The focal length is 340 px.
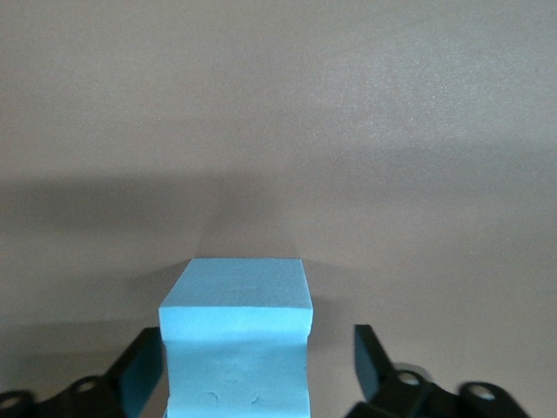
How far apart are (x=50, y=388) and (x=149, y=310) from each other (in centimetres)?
8.0

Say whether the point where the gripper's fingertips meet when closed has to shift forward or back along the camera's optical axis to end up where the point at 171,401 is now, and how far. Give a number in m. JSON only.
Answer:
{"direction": "back", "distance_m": 0.029}

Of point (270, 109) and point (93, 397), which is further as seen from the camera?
point (270, 109)

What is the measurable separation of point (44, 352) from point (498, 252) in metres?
0.27

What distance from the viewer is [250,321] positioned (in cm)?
12.9

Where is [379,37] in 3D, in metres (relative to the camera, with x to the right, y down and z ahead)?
(0.049, -0.086, 0.167)

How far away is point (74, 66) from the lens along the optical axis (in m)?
0.17

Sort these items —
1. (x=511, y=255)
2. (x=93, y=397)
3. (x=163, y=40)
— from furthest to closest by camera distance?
1. (x=511, y=255)
2. (x=163, y=40)
3. (x=93, y=397)

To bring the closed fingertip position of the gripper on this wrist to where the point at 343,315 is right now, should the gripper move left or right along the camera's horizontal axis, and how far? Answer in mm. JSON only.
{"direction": "right", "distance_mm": 47}

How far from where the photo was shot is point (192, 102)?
170 mm

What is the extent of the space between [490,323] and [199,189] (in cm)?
18.4

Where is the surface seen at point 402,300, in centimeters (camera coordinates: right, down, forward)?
(7.0, 5.1, 19.2)

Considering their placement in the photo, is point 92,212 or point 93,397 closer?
point 93,397

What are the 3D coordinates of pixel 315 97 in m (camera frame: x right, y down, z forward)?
(0.018, -0.058, 0.171)

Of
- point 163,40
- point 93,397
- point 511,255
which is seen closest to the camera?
point 93,397

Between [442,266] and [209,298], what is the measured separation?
0.432 ft

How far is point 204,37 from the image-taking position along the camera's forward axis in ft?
0.54

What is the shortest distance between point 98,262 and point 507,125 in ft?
0.76

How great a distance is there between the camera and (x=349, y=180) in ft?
0.59

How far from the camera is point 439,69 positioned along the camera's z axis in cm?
17.0

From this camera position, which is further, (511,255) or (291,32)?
(511,255)

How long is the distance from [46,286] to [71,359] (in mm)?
46

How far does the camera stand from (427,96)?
0.17 m

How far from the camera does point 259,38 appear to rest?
166 mm

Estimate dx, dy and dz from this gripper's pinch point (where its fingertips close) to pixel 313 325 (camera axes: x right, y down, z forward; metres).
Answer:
(0.030, 0.007, 0.030)

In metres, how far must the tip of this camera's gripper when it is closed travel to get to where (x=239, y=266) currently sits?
0.03

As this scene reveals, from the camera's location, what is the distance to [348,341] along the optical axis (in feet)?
0.65
